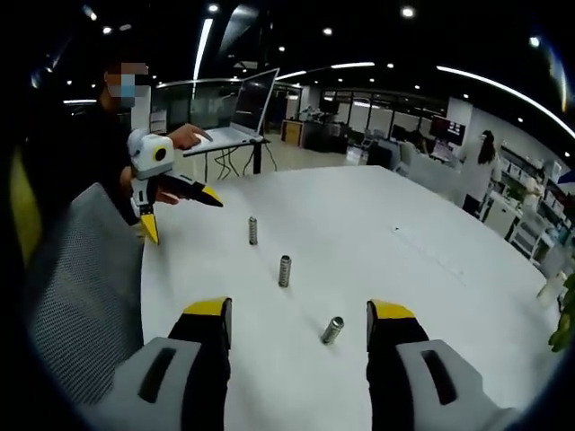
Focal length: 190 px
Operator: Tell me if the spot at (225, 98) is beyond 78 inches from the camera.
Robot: yes
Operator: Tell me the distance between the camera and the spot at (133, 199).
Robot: 8.9 inches
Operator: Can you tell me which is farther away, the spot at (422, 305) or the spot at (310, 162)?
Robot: the spot at (310, 162)
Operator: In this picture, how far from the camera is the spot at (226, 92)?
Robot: 181.2 inches
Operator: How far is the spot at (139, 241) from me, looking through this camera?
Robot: 12.0 inches
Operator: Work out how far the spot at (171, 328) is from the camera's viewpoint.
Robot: 7.3 inches
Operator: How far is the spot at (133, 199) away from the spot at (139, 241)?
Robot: 5.2 inches
